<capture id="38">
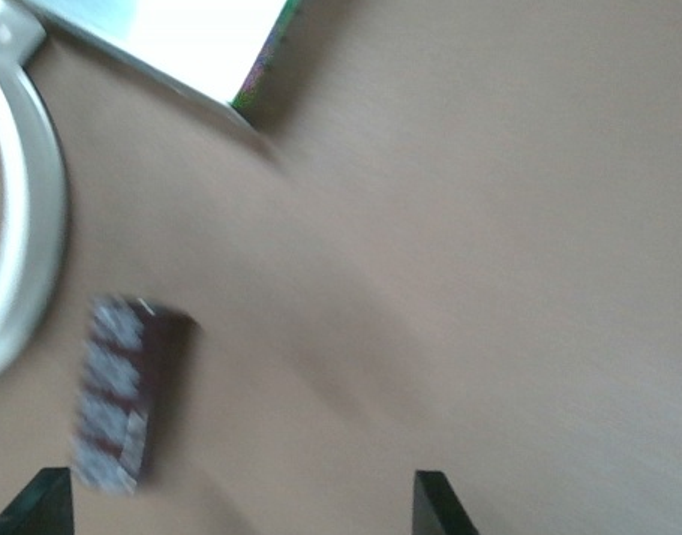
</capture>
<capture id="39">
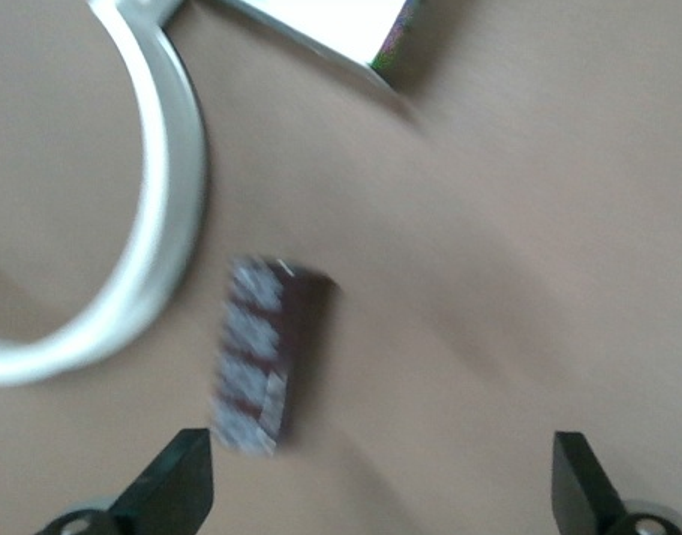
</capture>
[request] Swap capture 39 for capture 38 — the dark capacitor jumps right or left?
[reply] left
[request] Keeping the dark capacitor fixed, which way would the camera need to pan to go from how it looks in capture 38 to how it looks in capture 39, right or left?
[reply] left
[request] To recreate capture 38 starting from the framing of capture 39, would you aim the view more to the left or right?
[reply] right
